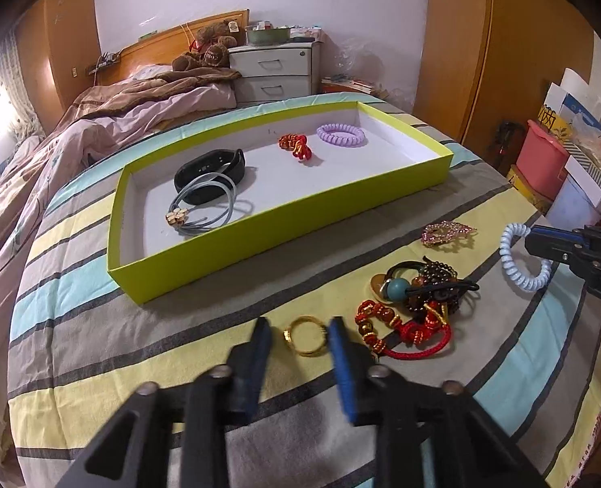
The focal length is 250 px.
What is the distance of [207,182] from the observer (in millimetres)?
169

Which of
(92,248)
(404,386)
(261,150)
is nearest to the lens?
(404,386)

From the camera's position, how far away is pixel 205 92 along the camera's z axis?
0.827m

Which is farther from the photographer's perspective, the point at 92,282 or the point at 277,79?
the point at 277,79

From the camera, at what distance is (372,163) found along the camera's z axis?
0.740 ft

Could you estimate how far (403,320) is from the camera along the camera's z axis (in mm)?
125

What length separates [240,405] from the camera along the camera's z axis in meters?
0.062

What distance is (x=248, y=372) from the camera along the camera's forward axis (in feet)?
0.251

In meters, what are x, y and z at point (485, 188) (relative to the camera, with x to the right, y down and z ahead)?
(0.200, -0.064, 0.210)

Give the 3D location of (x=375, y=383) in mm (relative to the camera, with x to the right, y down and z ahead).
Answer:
(25, 46, 70)

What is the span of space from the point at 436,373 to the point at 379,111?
0.268 metres

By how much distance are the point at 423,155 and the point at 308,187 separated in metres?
0.131

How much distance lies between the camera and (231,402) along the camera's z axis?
0.209ft

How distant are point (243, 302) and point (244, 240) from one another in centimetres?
3.5

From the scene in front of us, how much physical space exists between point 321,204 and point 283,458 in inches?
5.45

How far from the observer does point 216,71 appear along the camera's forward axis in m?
0.932

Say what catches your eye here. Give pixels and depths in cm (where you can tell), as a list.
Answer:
- striped bedspread (102, 341): 11.0 cm
- pale blue coil band (519, 260)
- green tray (264, 236): 14.4 cm
- gold ring (306, 336)

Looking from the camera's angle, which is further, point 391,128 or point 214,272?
point 391,128
